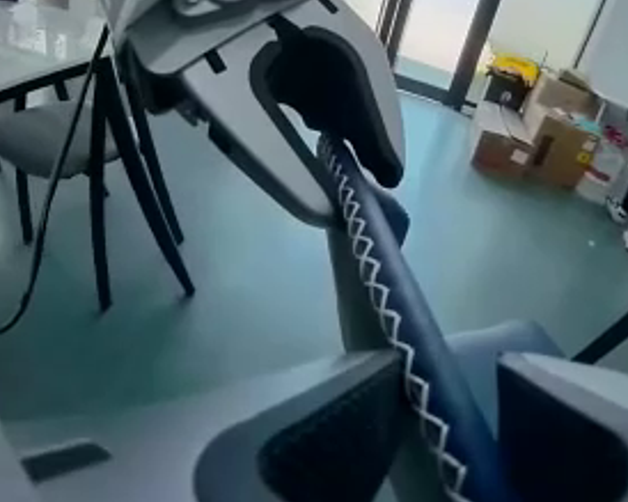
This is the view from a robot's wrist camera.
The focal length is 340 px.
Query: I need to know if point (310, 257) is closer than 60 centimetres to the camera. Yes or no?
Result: No
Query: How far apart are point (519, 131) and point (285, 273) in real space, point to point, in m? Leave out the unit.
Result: 1.892
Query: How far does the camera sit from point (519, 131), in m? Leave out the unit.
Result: 1.994
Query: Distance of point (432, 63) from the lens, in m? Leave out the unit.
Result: 2.717
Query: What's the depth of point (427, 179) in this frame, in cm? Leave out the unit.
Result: 187.1
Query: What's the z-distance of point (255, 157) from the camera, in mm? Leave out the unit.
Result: 152
